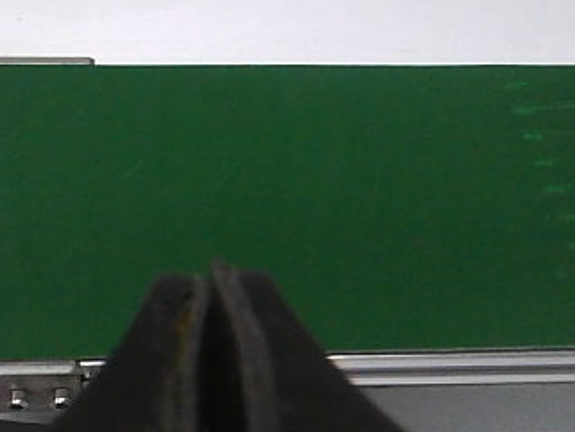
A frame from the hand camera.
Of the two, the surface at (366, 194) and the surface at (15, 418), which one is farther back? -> Of the surface at (366, 194) and the surface at (15, 418), the camera is farther from the surface at (366, 194).
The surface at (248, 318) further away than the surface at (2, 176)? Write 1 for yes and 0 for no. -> 0
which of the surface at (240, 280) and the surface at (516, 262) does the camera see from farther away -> Of the surface at (240, 280) and the surface at (516, 262), the one farther from the camera is the surface at (516, 262).
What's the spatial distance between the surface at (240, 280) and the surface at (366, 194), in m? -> The surface at (240, 280) and the surface at (366, 194) sit about 0.26 meters from each other.
